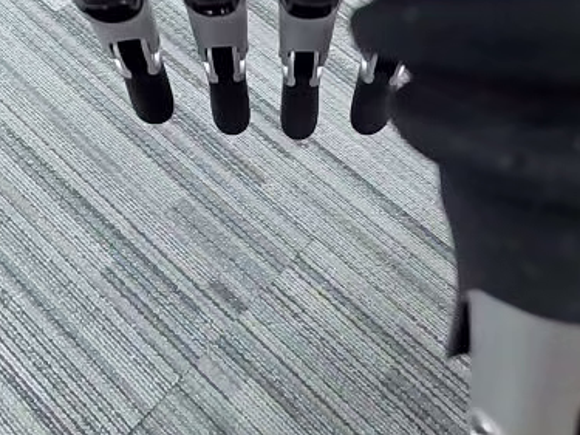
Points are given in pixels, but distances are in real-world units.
The Euclidean distance from the spot at pixel <167, 398> to the spot at pixel <299, 28> measures 16.4 inches.
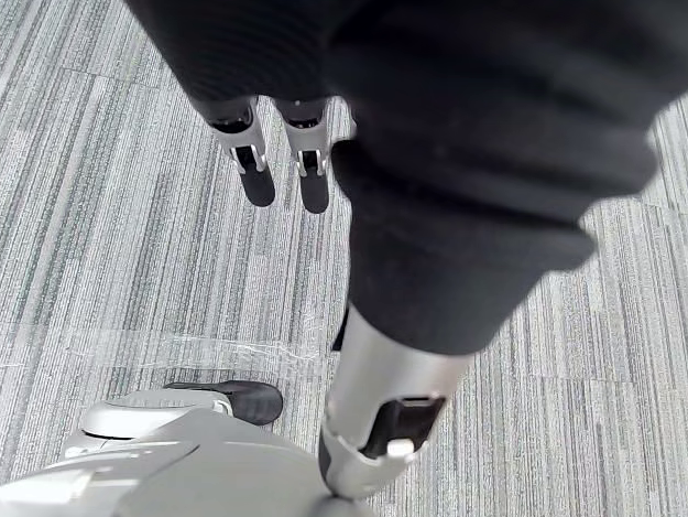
The Euclidean distance from the spot at pixel <216, 345> to the spot at pixel <408, 110> measures 22.3 inches.
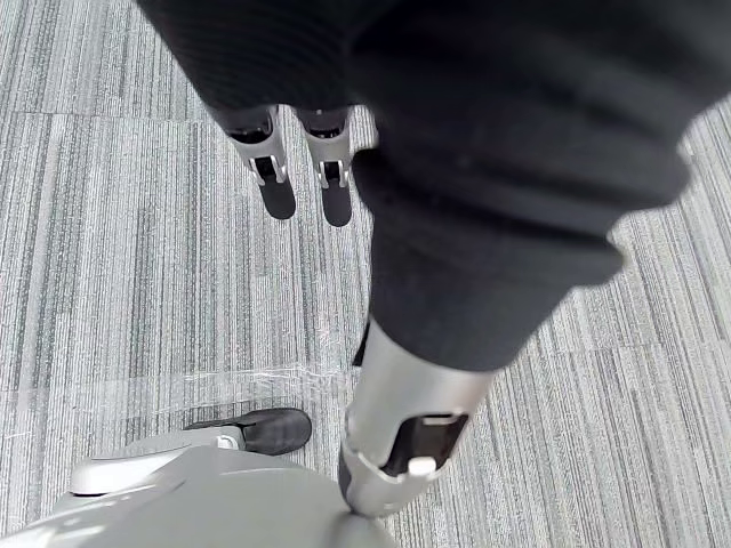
The Euclidean distance from the spot at pixel <347, 330> to the spot at pixel <222, 224> measures 11.0 inches.
